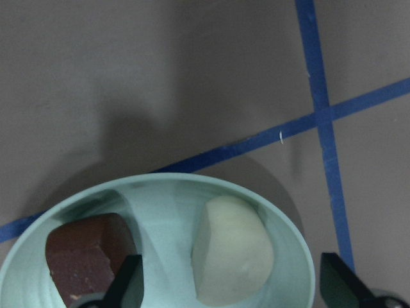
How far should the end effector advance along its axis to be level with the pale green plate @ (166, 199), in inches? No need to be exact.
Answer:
1 inch
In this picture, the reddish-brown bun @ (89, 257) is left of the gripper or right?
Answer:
Left
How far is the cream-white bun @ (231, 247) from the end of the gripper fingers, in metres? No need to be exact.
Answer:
0.01 metres
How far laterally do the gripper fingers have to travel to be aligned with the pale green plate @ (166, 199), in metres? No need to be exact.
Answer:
0.04 metres left
